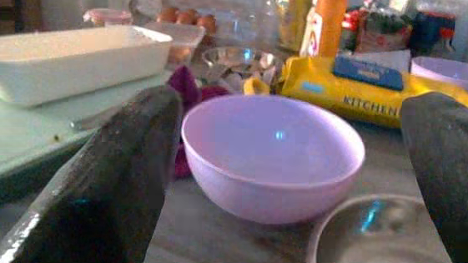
**Question:** Does the purple bowl at (276, 159) surpass 5 cm in width?
**Answer:** yes

**Question:** which is nearer, the yellow packet at (308, 79) or the purple bowl at (276, 159)
**Answer:** It's the purple bowl.

